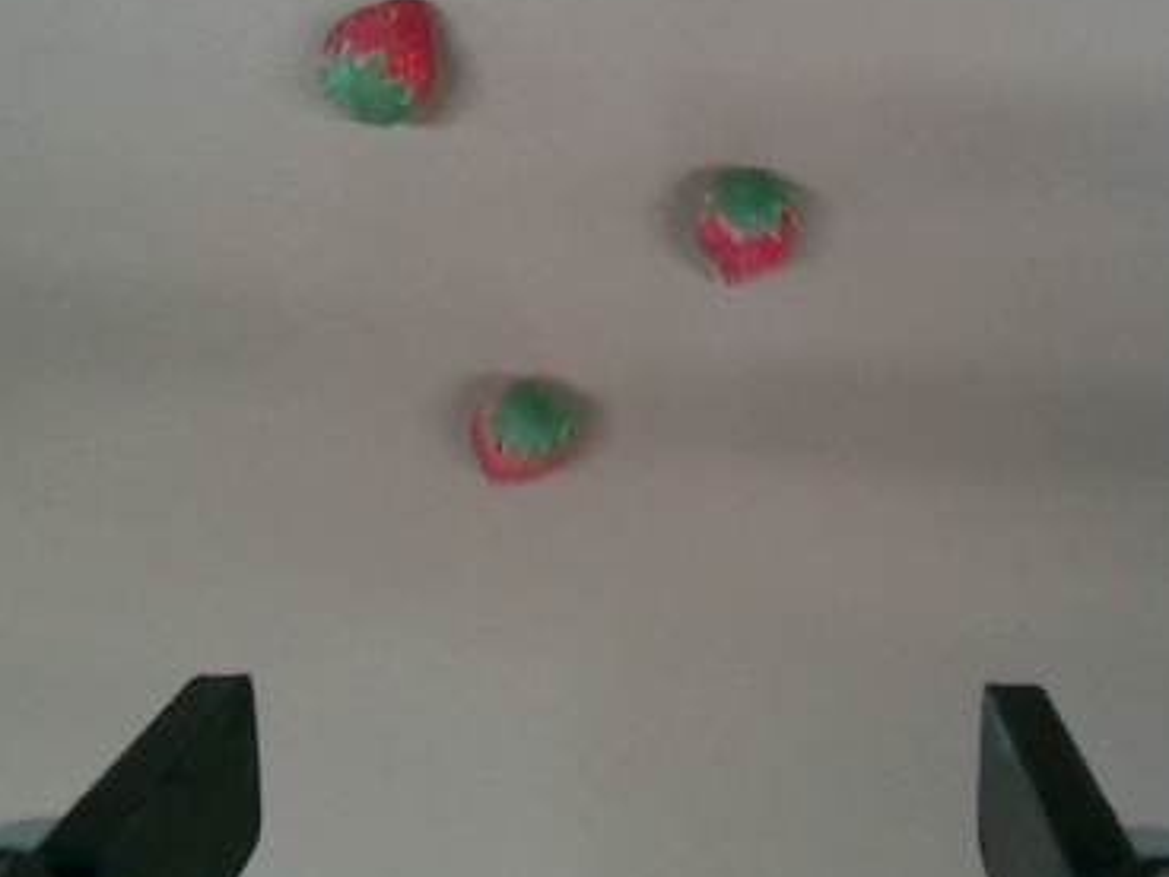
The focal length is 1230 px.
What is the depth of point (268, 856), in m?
0.457
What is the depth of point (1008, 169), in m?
0.384
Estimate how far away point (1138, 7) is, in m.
0.370
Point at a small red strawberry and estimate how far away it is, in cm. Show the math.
Pixel: (376, 68)
Opposite edges: (378, 4), (378, 122)
Size in pixels = 122 - 4 = 118 px
Actual size ~ 3.4 cm
Depth = focal length * actual size / size in pixels = 1230 * 3.4 / 118 = 35.4 cm
